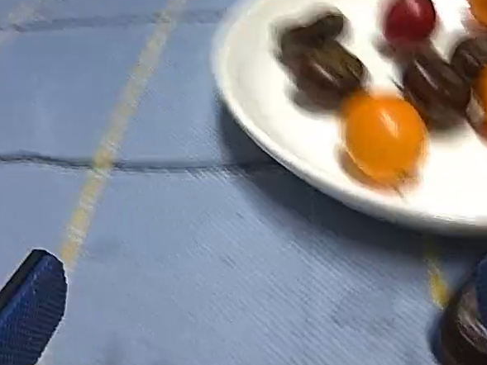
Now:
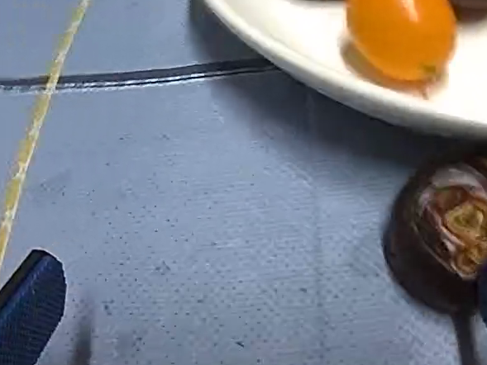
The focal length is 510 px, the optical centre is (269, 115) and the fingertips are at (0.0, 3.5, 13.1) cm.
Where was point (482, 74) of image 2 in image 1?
[448, 177]
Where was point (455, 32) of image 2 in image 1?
[428, 145]
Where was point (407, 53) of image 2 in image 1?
[387, 161]
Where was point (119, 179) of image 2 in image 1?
[153, 246]
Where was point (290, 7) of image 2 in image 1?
[297, 117]
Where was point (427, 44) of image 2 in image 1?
[404, 155]
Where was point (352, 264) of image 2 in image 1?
[334, 318]
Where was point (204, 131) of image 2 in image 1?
[225, 214]
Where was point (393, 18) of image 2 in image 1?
[377, 135]
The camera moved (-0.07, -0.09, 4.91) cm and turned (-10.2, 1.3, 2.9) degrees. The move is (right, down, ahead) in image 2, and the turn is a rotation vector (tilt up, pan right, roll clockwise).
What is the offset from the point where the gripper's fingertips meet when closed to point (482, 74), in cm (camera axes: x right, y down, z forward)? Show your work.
In image 1: (448, 177)
Lens distortion: noticeable, but triangulation still works here
With the camera's turn undone = (448, 177) rotated by (10.2, -1.3, -2.9) degrees = (435, 77)
Parallax in x = 435 − 482 = -47 px
Pixels from centre = 435 − 269 = 166 px
Depth = (focal length × move right − pixels from centre × move ahead) ÷ parallax = (510 × (-0.07) − 166 × 4.91) ÷ (-47) = (-35.7 − 815.06) ÷ (-47) = -850.76 ÷ (-47) = 18.1 cm
Right of the camera ≈ 8.1 cm
Down from the camera ≈ -1.5 cm
From the fingertips = (right, down, depth) − fingertips = (8.1, -1.5, 18.1) − (0.0, 3.5, 13.1) = (8.1, -5.0, 5.0) cm
Between the fingers? no
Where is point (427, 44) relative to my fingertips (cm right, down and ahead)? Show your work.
In image 1: (404, 155)
Lens distortion: too large to triangulate
Depth ≈ 15.5 cm
Right of the camera ≈ 5.0 cm
Down from the camera ≈ -2.2 cm
From the fingertips = (right, down, depth) − fingertips = (5.0, -2.2, 15.5) − (0.0, 3.5, 13.1) = (5.0, -5.7, 2.4) cm
Between the fingers? no
